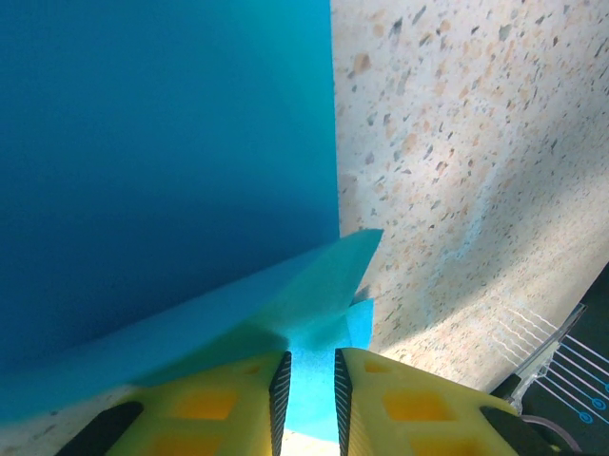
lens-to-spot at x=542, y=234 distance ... 192 mm
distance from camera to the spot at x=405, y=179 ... 87 mm
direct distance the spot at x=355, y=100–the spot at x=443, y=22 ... 24 mm
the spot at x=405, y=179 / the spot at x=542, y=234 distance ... 146 mm
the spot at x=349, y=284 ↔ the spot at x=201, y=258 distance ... 44 mm
